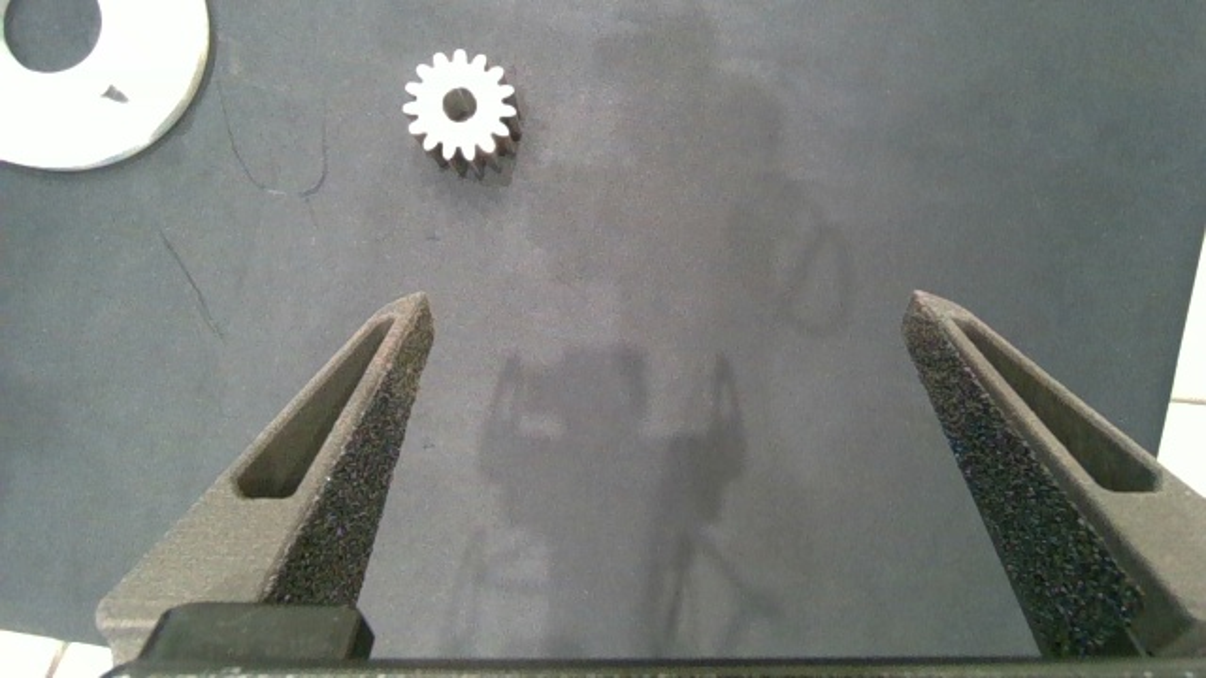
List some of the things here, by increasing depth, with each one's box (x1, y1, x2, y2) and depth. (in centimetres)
- white ring: [0, 0, 209, 170]; 29.0 cm
- white gear: [401, 49, 518, 166]; 29.2 cm

